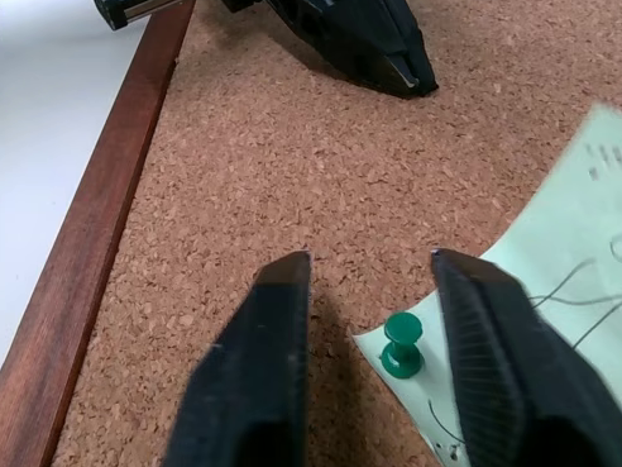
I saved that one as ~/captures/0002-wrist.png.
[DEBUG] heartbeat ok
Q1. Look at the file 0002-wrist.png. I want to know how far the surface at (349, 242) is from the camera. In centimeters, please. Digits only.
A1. 11.9

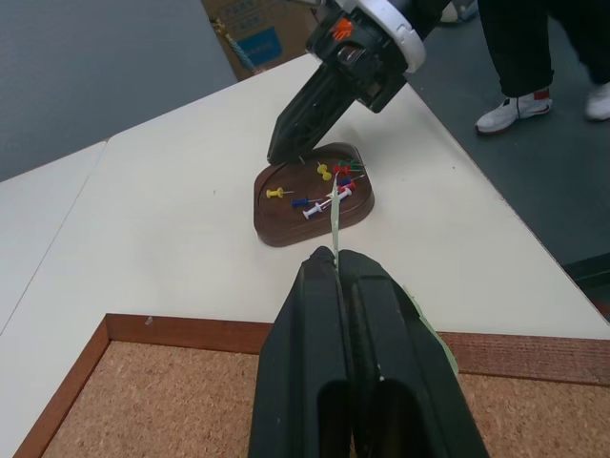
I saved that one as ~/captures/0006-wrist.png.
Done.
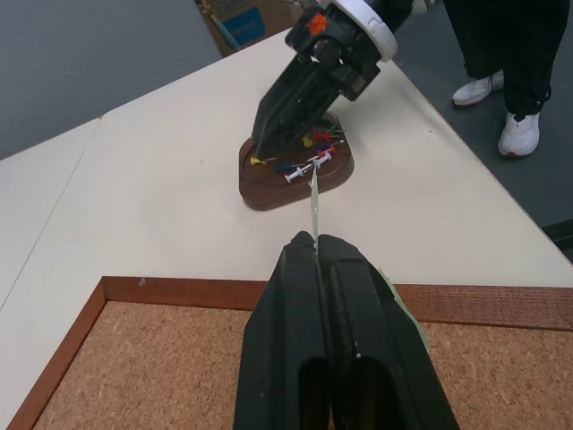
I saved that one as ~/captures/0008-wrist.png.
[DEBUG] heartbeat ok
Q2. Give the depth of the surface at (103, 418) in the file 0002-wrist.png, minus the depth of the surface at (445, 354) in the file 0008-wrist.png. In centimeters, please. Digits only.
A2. -4.2

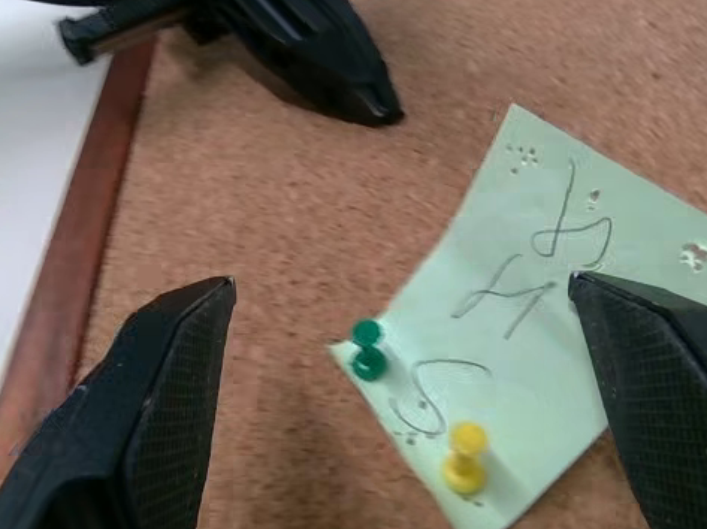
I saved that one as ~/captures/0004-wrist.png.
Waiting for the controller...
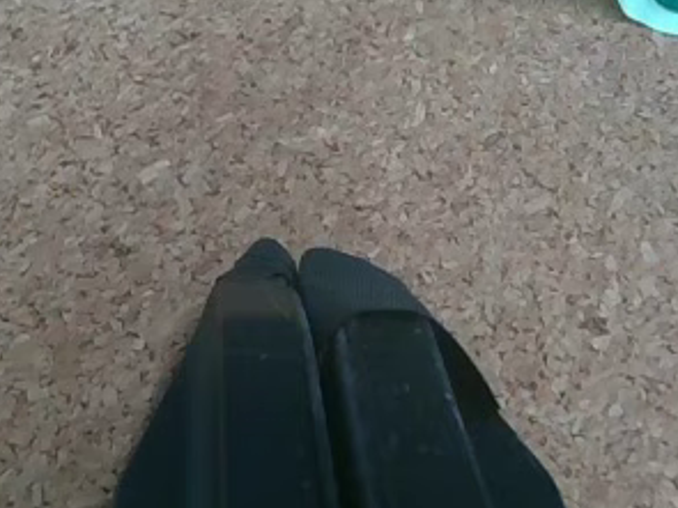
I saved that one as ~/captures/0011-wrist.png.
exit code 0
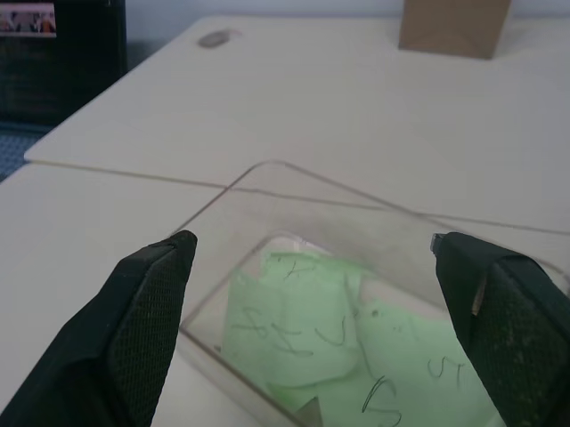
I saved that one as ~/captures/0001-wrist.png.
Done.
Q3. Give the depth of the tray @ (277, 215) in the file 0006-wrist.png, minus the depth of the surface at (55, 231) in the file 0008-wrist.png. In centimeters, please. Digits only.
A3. -9.0

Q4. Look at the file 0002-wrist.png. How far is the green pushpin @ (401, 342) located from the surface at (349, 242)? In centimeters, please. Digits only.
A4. 3.7

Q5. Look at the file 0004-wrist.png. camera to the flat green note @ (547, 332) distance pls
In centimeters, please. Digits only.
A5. 12.9

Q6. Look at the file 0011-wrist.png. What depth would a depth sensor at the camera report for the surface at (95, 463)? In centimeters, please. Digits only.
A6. 9.1

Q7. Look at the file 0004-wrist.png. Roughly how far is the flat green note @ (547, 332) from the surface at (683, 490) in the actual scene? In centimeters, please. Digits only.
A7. 5.8

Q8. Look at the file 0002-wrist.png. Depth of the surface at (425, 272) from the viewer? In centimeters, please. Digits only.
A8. 11.0

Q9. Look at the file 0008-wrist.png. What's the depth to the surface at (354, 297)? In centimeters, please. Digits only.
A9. 6.6

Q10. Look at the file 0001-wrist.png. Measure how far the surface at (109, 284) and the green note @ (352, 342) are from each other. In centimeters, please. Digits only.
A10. 12.0

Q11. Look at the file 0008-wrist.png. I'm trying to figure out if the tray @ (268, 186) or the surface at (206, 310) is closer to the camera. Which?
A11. surface at (206, 310)

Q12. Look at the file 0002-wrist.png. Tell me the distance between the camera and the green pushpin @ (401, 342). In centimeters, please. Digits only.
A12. 8.7

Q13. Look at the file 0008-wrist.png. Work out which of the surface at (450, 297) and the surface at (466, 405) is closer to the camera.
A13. surface at (466, 405)

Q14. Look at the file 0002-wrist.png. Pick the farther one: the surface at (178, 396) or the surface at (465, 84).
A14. surface at (465, 84)

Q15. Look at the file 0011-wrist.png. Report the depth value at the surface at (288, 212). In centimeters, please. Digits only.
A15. 11.3

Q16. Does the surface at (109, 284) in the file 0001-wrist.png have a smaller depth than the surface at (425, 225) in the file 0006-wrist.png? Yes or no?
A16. yes

